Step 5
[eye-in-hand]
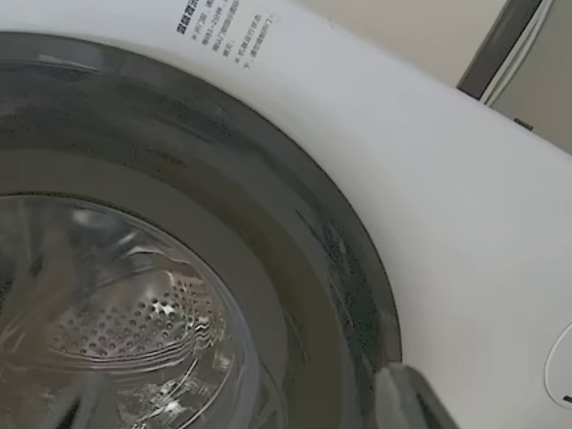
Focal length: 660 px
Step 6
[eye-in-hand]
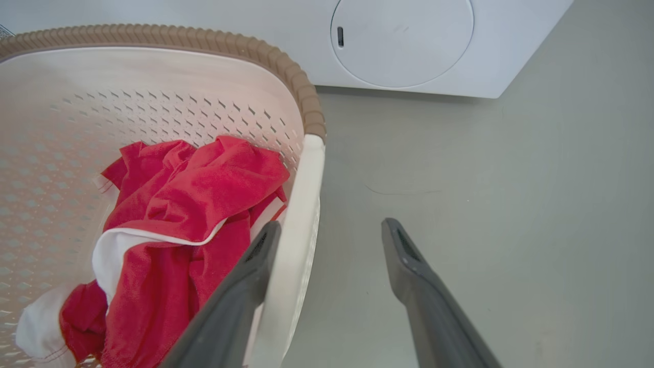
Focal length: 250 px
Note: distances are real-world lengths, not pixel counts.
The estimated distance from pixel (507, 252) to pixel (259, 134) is 9.4 in.
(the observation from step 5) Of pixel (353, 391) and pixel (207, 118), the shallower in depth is pixel (207, 118).
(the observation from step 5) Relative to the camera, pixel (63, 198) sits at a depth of 16.6 in.
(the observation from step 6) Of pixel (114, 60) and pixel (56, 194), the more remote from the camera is pixel (56, 194).
